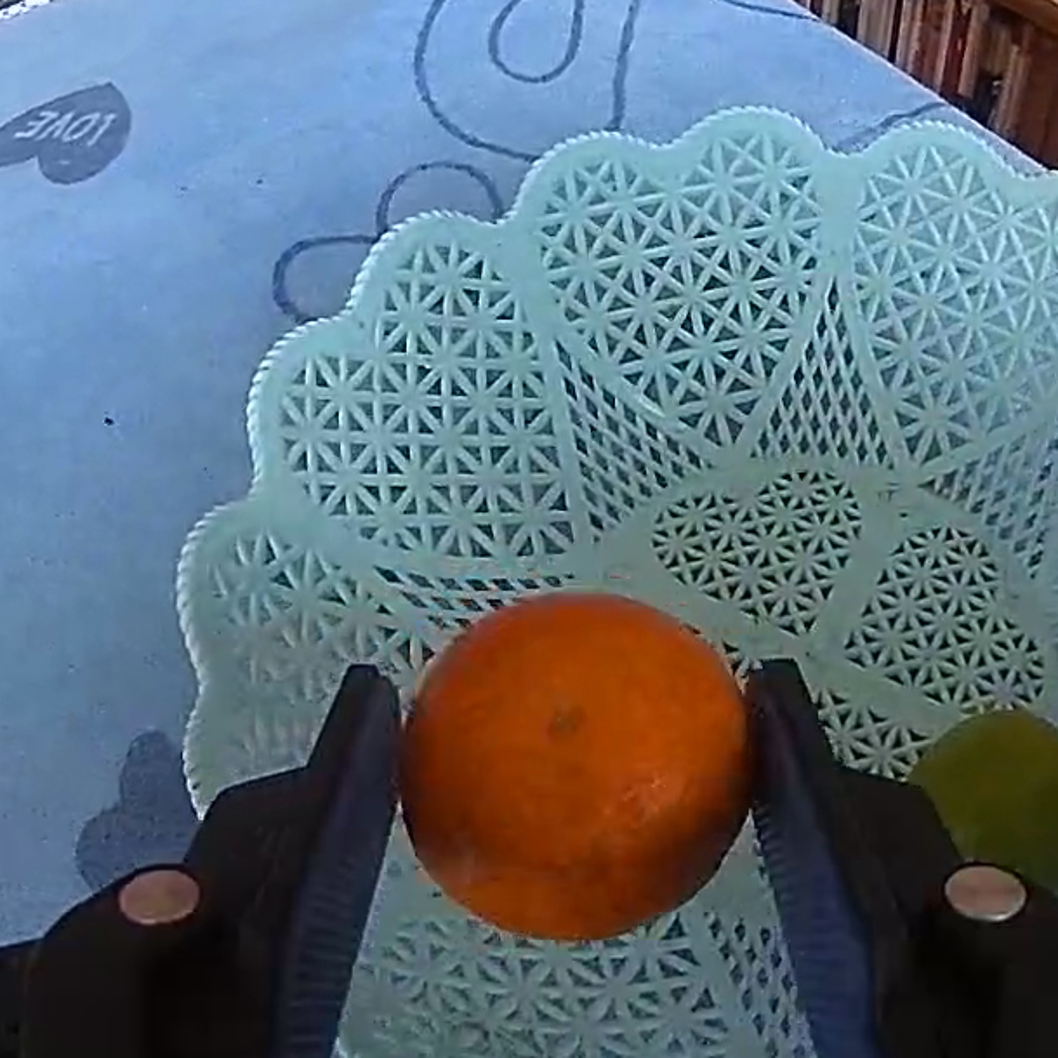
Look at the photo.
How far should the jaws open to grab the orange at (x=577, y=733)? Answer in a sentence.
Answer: The width of the orange at (x=577, y=733) is 1.4 in.
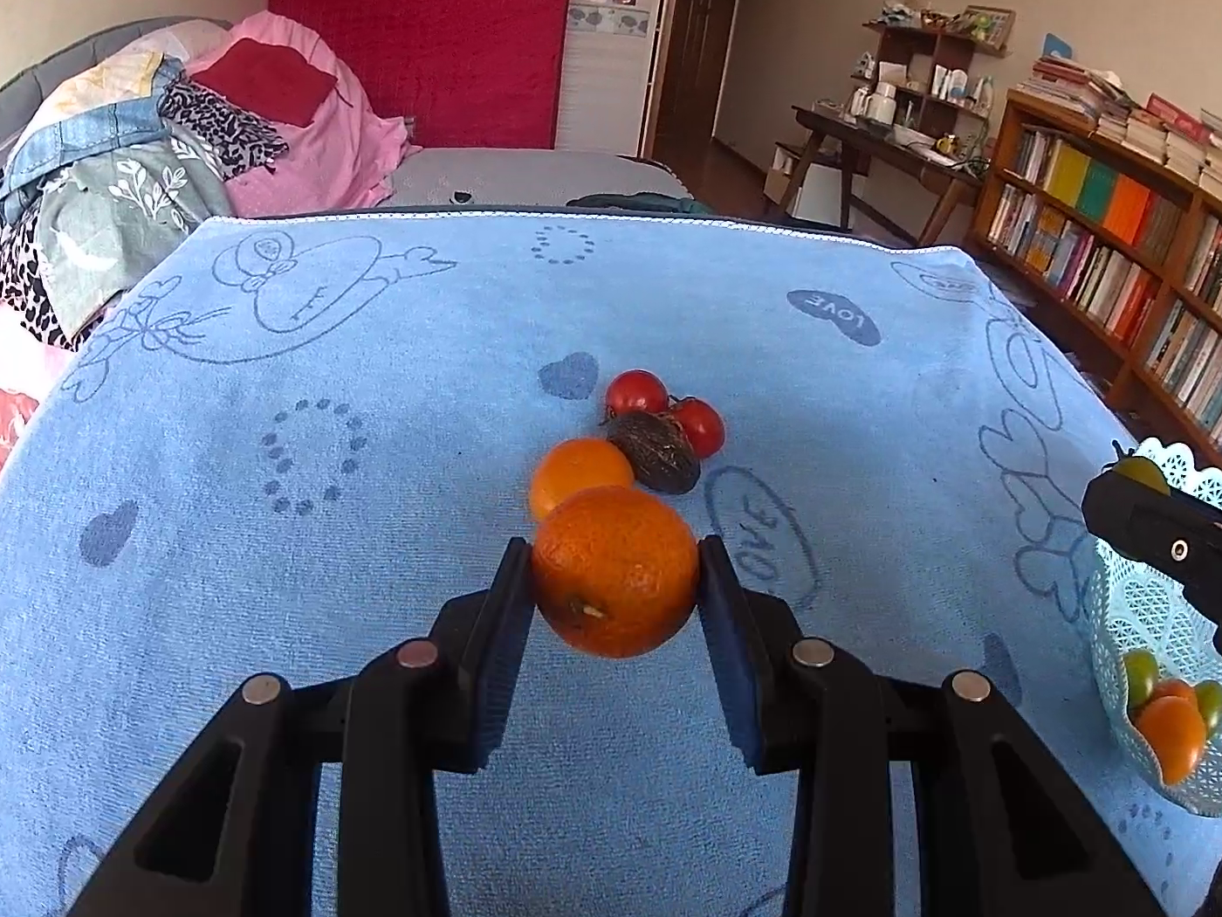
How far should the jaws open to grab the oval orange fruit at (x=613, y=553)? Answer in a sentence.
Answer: The width of the oval orange fruit at (x=613, y=553) is 1.4 in.
